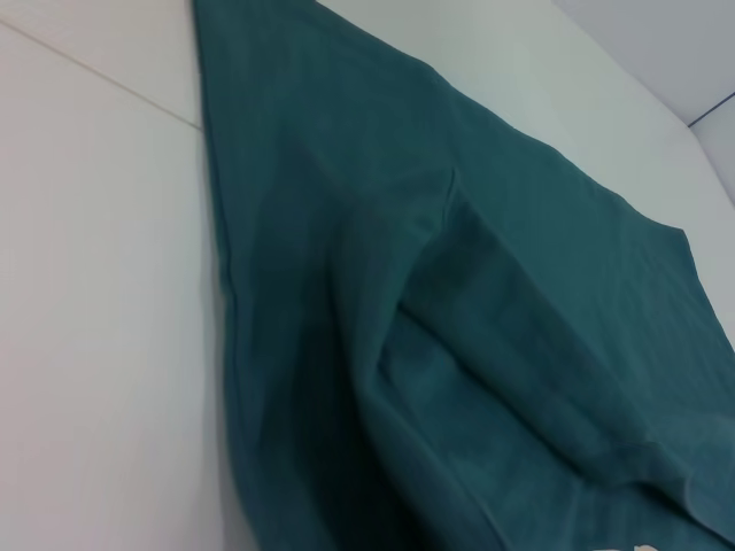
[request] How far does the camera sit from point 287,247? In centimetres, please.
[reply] ~28.4 centimetres.
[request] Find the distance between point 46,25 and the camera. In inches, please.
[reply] ~10.4 inches.
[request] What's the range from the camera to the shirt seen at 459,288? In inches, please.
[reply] ~12.2 inches.
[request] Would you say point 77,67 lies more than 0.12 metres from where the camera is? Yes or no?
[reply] Yes.
